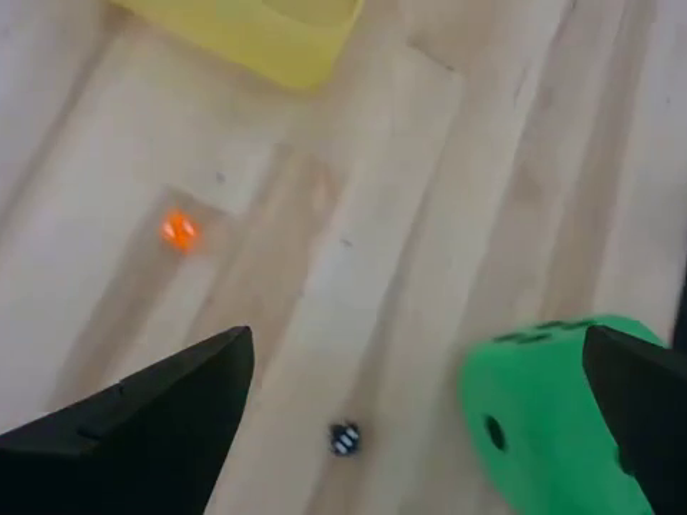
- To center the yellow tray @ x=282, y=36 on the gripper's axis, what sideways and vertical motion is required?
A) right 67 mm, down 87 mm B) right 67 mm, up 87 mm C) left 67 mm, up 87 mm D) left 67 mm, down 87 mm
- C
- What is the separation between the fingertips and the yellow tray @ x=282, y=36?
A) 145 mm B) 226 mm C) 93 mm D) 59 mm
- B
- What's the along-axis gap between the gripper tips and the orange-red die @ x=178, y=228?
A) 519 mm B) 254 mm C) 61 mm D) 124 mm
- D
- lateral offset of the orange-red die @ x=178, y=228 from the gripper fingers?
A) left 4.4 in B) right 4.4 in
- A
